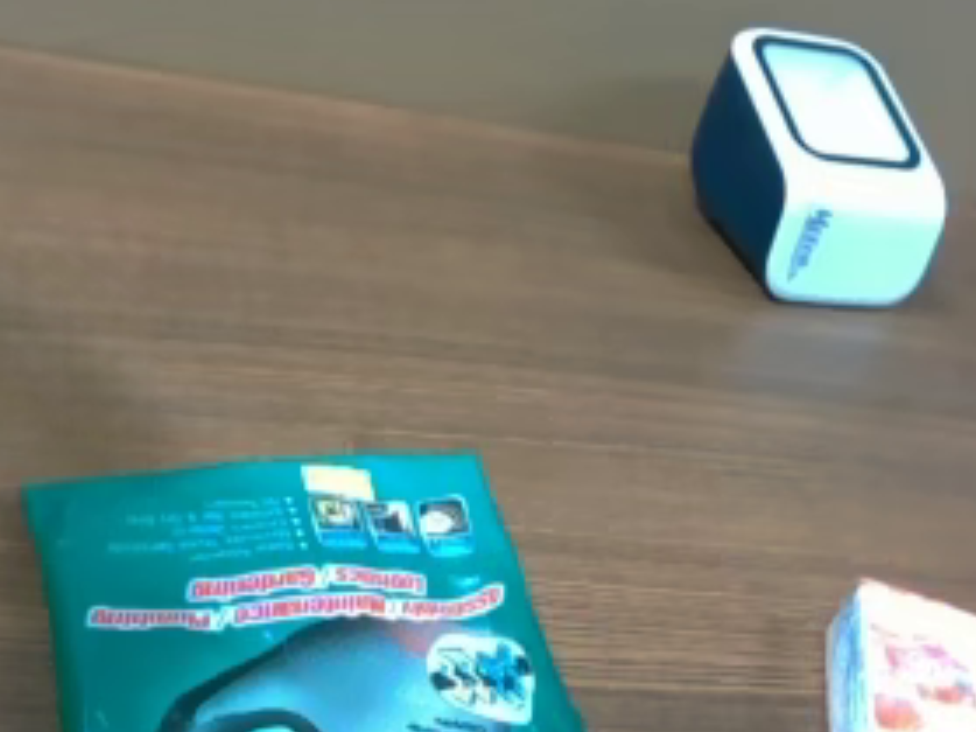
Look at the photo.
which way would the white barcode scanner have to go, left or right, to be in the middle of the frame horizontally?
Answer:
left
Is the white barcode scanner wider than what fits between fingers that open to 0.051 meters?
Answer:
yes
